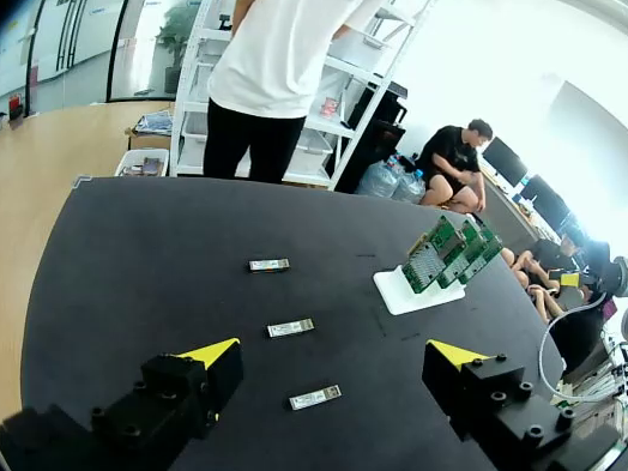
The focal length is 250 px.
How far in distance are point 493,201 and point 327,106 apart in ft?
7.434

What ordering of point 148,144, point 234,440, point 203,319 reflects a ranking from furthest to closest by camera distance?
point 148,144 → point 203,319 → point 234,440

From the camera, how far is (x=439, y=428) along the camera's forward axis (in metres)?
0.237

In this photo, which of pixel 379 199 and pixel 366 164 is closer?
pixel 379 199

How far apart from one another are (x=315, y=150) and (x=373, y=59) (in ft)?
2.366

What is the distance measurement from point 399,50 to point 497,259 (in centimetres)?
129.5

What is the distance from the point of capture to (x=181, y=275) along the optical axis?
28.6 cm

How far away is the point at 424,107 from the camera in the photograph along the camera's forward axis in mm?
2120

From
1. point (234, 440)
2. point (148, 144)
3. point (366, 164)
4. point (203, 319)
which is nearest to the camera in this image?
point (234, 440)

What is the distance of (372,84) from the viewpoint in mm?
1657

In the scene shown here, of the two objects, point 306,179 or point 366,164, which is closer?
point 306,179

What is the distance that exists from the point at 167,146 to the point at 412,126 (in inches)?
85.49

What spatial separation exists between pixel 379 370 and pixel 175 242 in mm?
326

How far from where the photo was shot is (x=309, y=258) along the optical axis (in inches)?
15.38

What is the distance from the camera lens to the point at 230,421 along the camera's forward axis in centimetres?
18.9

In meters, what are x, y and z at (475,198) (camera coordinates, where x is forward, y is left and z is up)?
(1.687, -1.261, 0.314)

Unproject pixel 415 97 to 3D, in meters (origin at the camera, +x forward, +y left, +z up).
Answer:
(2.048, -0.950, 1.360)

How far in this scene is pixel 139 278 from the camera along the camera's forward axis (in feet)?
0.842

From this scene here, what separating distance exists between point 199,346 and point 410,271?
316 mm

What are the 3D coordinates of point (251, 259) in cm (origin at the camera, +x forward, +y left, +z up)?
(34.7, 8.9, -3.3)

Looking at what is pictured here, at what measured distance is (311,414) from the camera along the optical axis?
0.727ft

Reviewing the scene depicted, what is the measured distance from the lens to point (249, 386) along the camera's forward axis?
0.224 meters

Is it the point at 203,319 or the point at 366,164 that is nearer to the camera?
the point at 203,319
